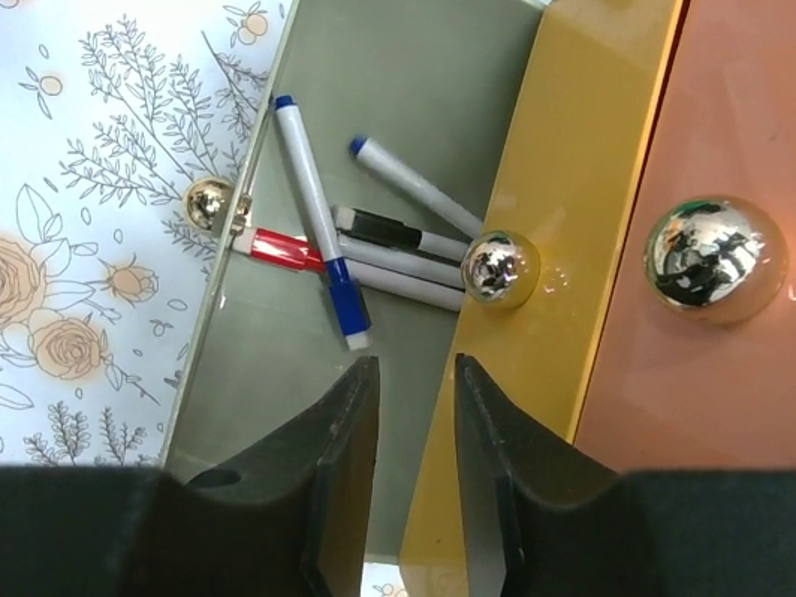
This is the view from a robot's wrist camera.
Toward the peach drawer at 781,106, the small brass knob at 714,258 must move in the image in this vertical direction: up.
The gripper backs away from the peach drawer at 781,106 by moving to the left.
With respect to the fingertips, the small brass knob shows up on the right side of the frame.
